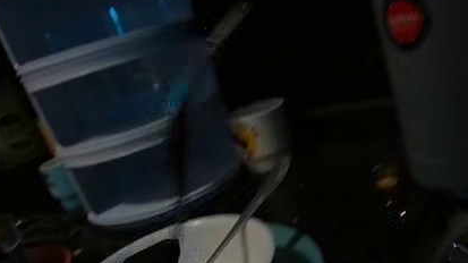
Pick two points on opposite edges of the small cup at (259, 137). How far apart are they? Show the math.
Real size ≈ 7.0 cm
Edge pixels: (237, 143), (288, 130)
Apparent size = √((288 - 237)² + (143 - 130)²) = 53 px
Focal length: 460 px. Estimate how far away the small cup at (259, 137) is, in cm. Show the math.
Distance = focal length · real size / apparent size = 460 · 7.0 / 53 = 60.8 cm
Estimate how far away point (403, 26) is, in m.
0.37
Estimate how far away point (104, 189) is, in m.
0.62
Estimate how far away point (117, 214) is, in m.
0.59
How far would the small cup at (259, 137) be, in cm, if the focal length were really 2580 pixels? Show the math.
Distance = focal length · real size / apparent size = 2580 · 7.0 / 53 = 340.8 cm
